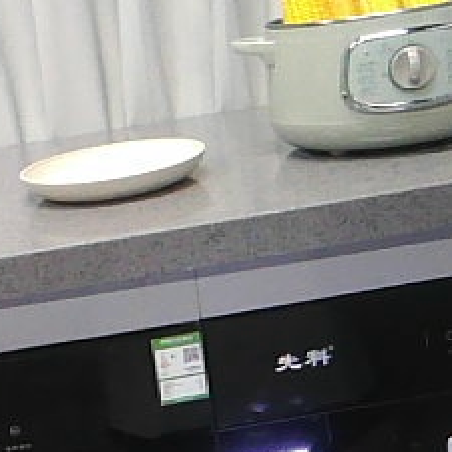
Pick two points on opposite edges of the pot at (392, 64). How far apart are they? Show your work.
Real size: about 12.4 cm
Edges: (384, 15), (406, 145)
Size in the image = sqrt((406 - 384)^2 + (145 - 15)^2) = 132 px
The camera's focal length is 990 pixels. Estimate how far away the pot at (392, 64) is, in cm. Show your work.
Depth = focal length * real size / size in the image = 990 * 12.4 / 132 = 93.0 cm
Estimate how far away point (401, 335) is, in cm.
89.8
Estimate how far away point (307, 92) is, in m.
0.979
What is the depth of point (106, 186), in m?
0.954
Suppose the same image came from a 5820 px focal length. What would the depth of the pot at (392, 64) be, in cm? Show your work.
Depth = focal length * real size / size in the image = 5820 * 12.4 / 132 = 546.7 cm
